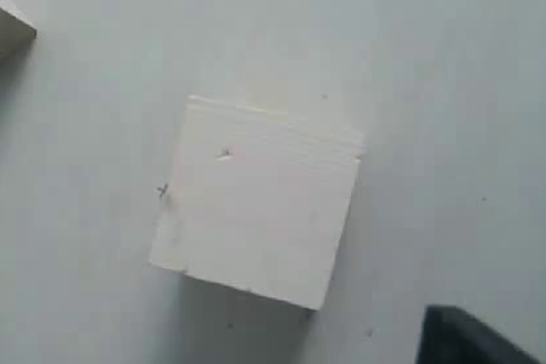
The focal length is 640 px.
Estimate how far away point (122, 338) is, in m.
0.37
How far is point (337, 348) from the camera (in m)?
0.35
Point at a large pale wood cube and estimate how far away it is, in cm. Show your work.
Position in the image: (254, 203)
Endpoints: (171, 177), (345, 222)
Span in pixels = √((345 − 171)² + (222 − 177)²) = 180 px
Actual span ≈ 7.8 cm
Distance = focal length × actual span ÷ span in pixels = 640 × 7.8 ÷ 180 = 27.7 cm
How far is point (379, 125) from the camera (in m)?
0.35
